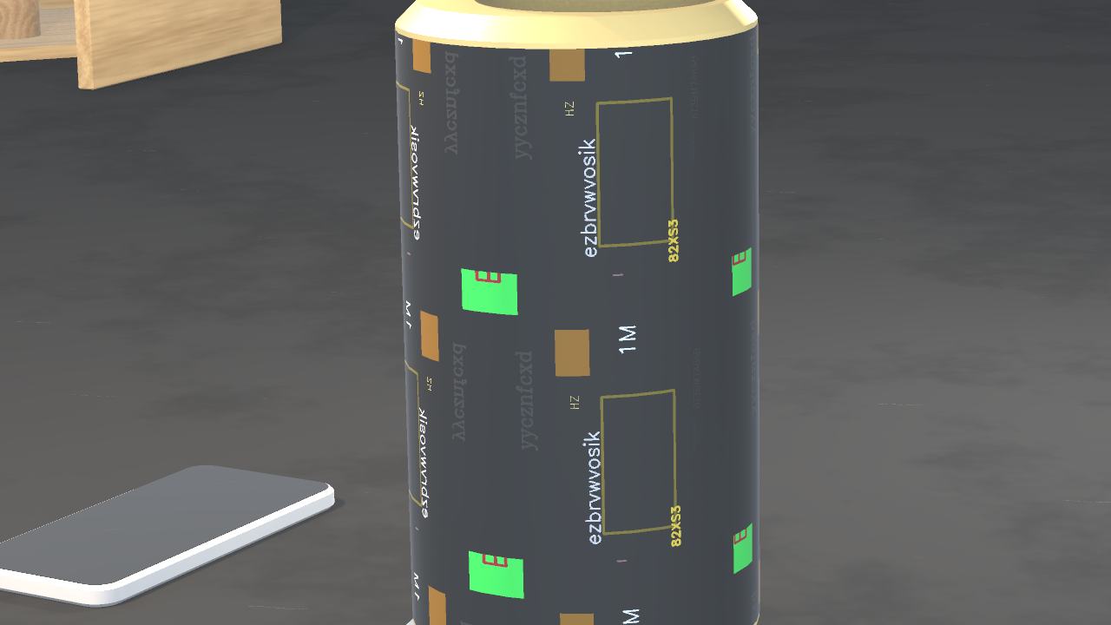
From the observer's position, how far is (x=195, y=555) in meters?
1.070

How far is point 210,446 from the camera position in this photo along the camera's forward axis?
4.062 feet

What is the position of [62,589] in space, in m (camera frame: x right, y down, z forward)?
(-0.176, 0.099, 1.035)

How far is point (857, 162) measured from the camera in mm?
1882

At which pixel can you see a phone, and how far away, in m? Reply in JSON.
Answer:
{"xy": [155, 534], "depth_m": 1.088}

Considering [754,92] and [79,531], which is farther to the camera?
[79,531]

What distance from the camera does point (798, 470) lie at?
3.894 ft

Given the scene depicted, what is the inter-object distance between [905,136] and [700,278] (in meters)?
1.482

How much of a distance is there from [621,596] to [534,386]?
0.042 m

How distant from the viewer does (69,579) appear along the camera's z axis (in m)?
1.037

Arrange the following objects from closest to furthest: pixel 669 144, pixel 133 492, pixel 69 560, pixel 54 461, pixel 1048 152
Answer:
pixel 669 144 → pixel 69 560 → pixel 133 492 → pixel 54 461 → pixel 1048 152

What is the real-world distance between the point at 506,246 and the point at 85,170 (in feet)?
4.697

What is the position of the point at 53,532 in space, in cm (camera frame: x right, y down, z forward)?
(-18.9, 8.3, 109.3)

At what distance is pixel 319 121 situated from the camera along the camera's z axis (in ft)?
6.840

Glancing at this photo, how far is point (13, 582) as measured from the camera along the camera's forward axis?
1.047 m

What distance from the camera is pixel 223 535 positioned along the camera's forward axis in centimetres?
108.7

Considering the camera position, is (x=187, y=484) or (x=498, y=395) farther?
(x=187, y=484)

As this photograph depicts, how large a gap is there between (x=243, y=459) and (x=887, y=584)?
0.308 meters
